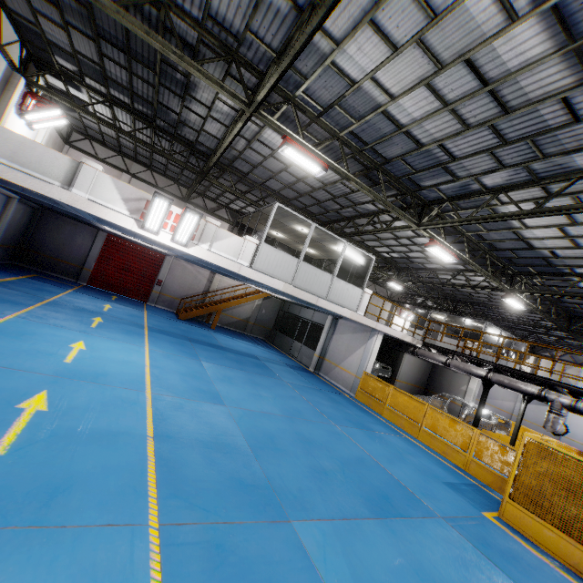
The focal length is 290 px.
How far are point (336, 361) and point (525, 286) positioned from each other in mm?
11078

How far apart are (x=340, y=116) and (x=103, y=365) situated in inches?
388

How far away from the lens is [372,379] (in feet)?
49.2

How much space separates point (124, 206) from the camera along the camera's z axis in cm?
984

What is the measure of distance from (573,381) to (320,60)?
37859 millimetres

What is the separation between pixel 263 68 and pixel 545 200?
8696 mm

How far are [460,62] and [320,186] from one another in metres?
8.18

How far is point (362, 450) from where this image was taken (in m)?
8.55

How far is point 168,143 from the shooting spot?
50.6ft

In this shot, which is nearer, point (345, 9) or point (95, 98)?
point (345, 9)

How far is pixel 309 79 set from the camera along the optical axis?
7875 mm

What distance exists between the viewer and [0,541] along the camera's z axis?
9.27 ft

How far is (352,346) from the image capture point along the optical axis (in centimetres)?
1697

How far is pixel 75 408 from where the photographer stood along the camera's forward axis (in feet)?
17.7

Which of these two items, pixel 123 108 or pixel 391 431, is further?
pixel 123 108

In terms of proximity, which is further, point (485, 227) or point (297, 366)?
point (297, 366)

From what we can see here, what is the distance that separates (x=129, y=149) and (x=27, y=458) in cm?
1938

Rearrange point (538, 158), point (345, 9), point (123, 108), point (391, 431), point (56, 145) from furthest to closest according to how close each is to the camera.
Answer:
point (56, 145) → point (123, 108) → point (391, 431) → point (538, 158) → point (345, 9)

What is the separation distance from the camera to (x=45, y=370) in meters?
6.39

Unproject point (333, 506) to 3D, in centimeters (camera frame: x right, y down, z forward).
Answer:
(78, 395, 536)

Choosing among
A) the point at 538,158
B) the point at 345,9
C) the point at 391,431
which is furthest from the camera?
the point at 391,431

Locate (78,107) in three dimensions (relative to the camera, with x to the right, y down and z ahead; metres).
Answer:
(-9.12, -7.87, 12.49)

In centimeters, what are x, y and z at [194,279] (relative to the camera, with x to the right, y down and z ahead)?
(-756, -96, 2270)
